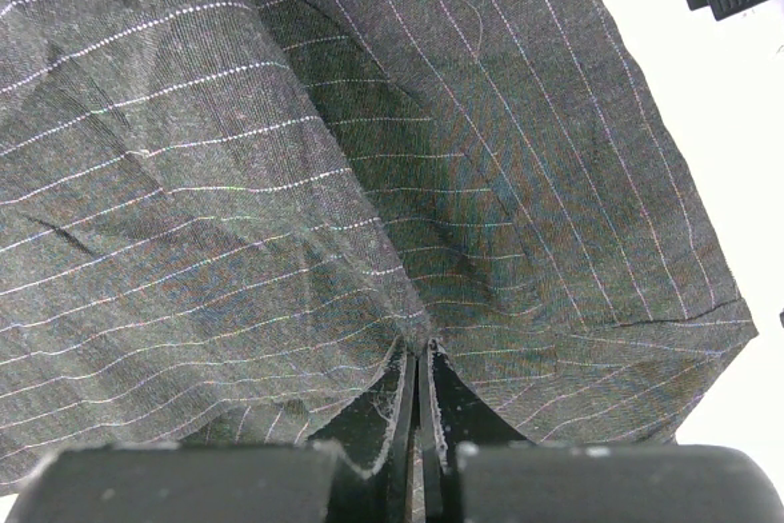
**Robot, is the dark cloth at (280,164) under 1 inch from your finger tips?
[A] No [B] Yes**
[A] No

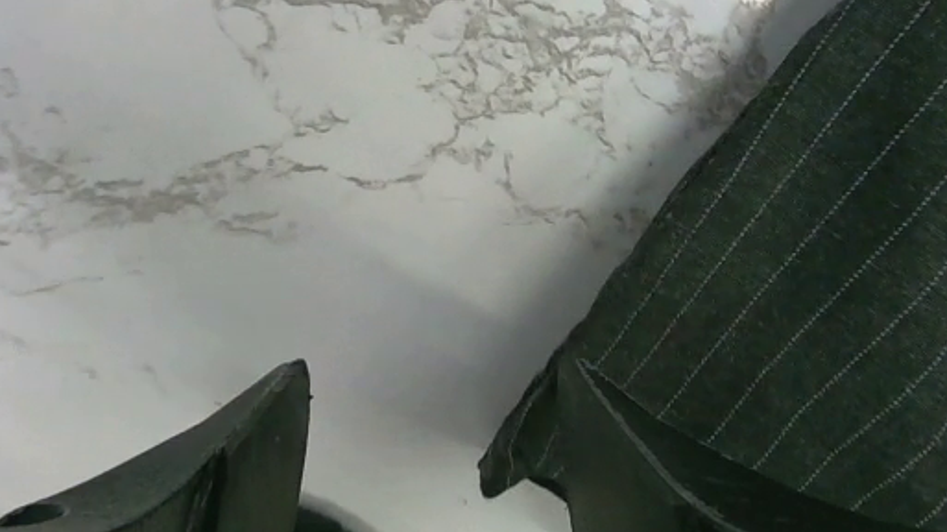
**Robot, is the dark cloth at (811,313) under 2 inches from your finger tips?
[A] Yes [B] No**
[B] No

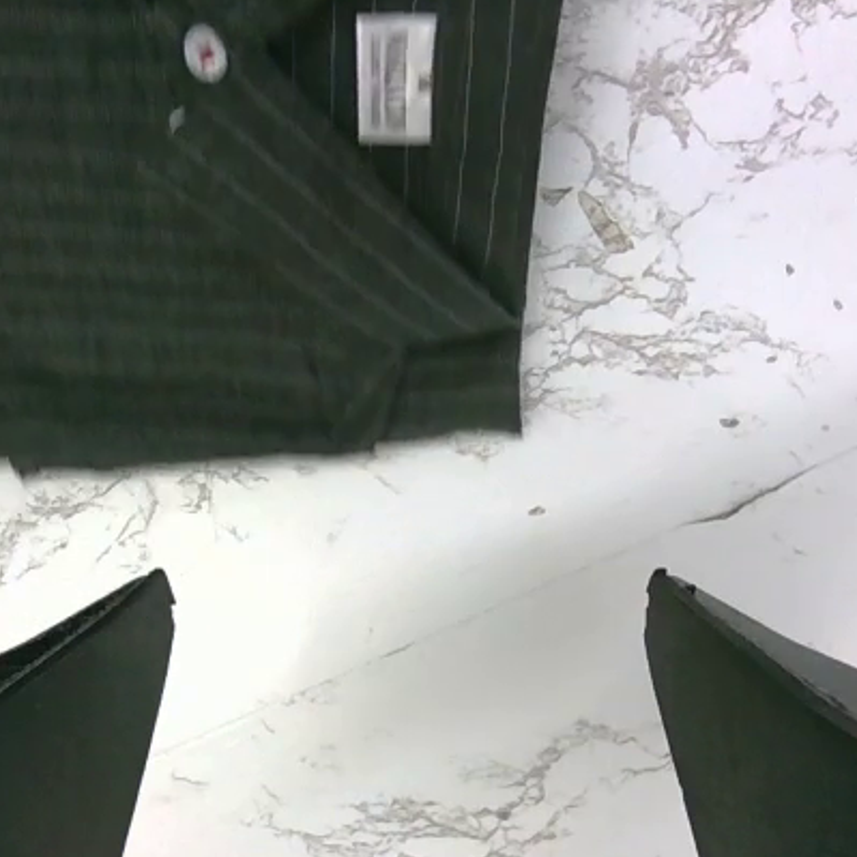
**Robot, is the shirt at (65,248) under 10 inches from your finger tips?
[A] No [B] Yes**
[B] Yes

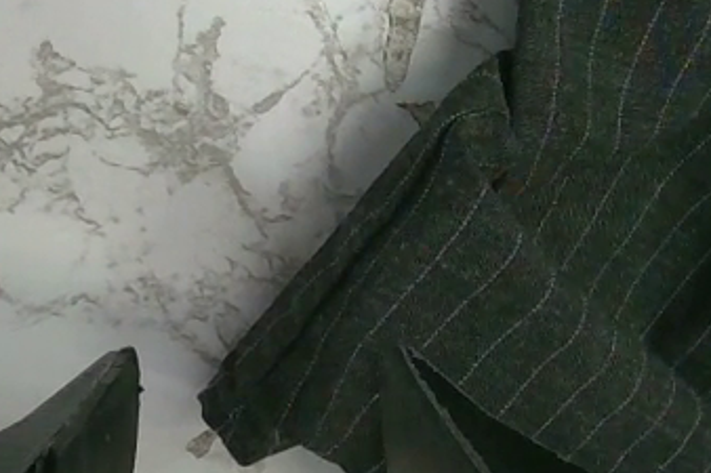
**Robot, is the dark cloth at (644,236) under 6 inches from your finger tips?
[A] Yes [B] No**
[A] Yes

